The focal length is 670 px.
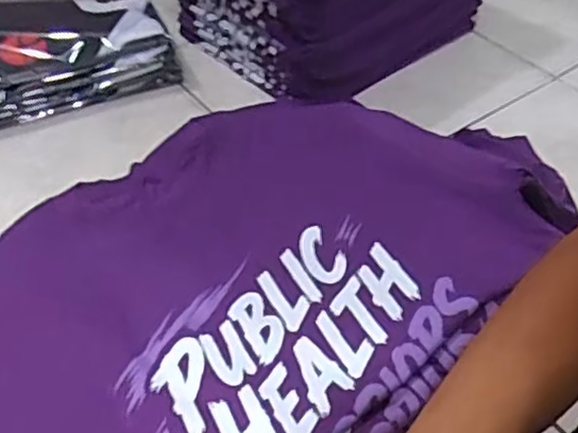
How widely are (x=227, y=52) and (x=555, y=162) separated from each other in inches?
17.71

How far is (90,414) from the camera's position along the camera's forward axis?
507mm

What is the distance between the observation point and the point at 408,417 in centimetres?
50.6

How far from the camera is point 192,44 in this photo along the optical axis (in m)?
0.969

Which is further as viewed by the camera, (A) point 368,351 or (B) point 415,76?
(B) point 415,76

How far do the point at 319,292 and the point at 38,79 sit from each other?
496 millimetres

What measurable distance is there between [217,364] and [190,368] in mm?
20

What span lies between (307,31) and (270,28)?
1.63 inches

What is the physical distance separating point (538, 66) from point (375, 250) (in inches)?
18.29

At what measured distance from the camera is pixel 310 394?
51.7 cm

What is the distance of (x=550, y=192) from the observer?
627 mm

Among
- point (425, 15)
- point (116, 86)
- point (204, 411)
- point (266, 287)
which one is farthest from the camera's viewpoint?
point (116, 86)

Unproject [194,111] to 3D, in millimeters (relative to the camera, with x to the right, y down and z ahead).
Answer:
(-121, -136, 900)

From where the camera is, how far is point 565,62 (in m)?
0.866

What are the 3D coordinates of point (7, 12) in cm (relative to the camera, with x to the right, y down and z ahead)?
(-34.2, -25.0, 87.1)

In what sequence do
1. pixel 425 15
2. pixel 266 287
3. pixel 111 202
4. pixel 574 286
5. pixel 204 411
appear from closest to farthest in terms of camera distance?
pixel 574 286, pixel 204 411, pixel 266 287, pixel 111 202, pixel 425 15

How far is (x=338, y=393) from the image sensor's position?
514 mm

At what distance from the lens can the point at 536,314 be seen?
0.415m

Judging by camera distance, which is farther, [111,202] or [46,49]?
[46,49]

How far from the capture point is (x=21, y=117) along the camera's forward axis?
86.5cm

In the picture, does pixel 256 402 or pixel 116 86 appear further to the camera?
pixel 116 86

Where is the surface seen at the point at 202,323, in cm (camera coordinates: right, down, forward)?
(-7.1, 8.9, 56.0)

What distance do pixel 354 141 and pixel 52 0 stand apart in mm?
458
